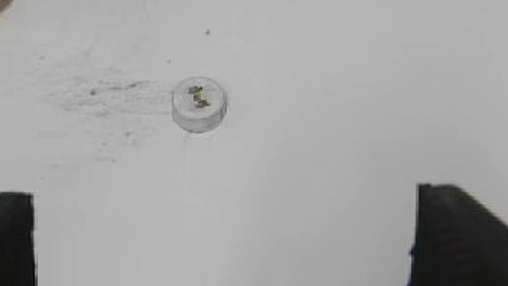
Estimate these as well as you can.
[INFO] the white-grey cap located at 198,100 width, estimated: 3 centimeters
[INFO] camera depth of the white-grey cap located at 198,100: 39 centimeters
